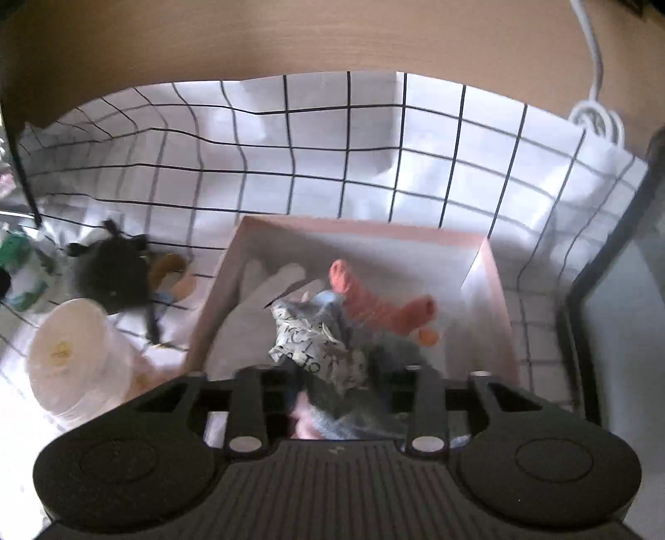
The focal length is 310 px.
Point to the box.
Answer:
(357, 232)

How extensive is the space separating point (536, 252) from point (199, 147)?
333mm

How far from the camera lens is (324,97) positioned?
0.202 m

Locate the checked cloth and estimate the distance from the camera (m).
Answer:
(332, 145), 0.239 m

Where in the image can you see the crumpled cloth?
(309, 347)

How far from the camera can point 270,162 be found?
0.263m

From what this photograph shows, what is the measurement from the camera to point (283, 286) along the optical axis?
0.226m

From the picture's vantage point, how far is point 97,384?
11.0 centimetres

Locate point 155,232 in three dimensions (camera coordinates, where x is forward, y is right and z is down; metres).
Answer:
(0.265, -0.180, -0.045)

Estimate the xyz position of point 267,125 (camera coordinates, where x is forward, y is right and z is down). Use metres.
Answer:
(0.217, -0.055, -0.120)

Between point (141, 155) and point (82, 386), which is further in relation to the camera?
point (141, 155)

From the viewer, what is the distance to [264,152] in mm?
250

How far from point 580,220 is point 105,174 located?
476mm

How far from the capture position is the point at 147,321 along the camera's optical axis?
0.229m

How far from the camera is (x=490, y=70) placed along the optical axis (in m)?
0.178

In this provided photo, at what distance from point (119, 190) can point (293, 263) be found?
8.24 inches

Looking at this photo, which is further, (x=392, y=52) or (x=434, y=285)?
(x=434, y=285)

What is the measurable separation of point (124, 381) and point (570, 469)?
18.6 cm

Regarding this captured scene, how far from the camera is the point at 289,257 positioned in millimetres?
253
